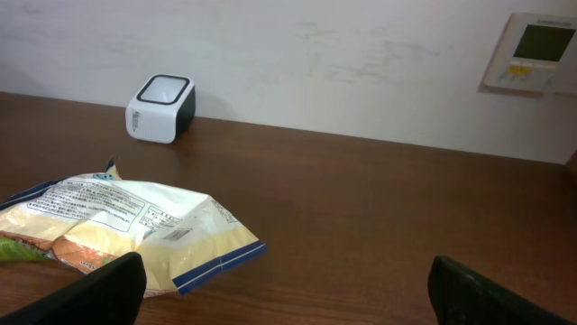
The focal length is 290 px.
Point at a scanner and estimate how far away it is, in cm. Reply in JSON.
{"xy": [160, 108], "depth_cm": 49.3}
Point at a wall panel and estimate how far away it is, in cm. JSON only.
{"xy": [536, 50], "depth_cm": 50.6}
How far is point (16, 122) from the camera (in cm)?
52.5
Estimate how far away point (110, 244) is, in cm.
24.6
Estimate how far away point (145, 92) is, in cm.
52.3
